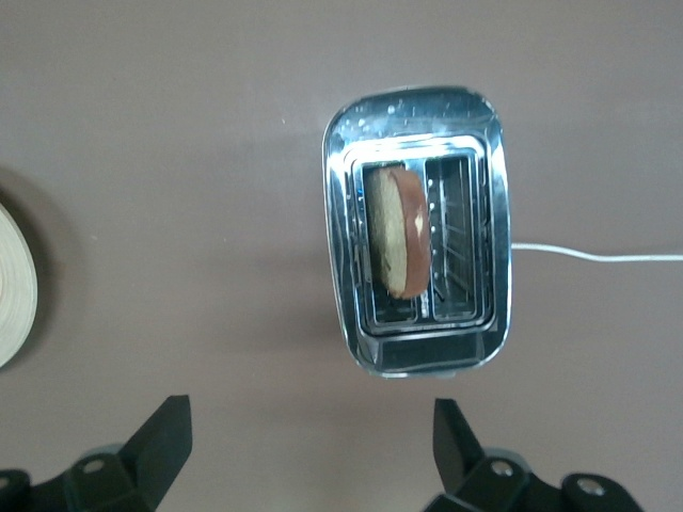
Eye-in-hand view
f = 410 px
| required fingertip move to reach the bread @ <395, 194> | 2.0 inches to the right, 3.5 inches up and 6.2 inches forward |
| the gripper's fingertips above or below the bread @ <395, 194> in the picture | below |
